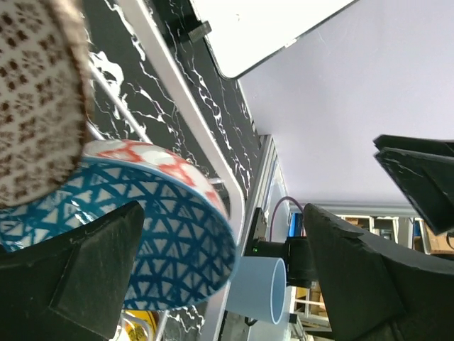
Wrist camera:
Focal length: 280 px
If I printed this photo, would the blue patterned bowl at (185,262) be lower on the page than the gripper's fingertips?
Yes

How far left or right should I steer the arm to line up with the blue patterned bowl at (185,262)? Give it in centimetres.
Left 2.4 cm

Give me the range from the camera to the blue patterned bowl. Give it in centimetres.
17.1 cm

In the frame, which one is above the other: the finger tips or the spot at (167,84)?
The spot at (167,84)

